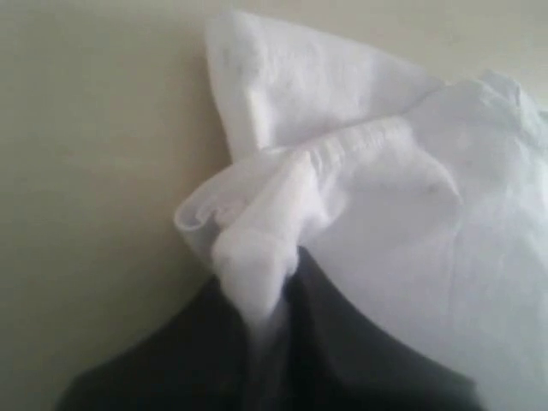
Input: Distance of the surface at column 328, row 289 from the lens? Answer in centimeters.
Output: Around 8.9 cm.
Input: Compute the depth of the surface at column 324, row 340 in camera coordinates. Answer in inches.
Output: It's 2.6 in away.
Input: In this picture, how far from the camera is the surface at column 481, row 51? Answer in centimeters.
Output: Approximately 22.5 cm.
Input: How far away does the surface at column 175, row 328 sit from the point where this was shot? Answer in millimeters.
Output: Estimated at 72 mm.
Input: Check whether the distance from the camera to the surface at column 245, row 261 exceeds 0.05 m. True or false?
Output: True
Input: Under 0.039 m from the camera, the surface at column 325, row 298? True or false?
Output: False
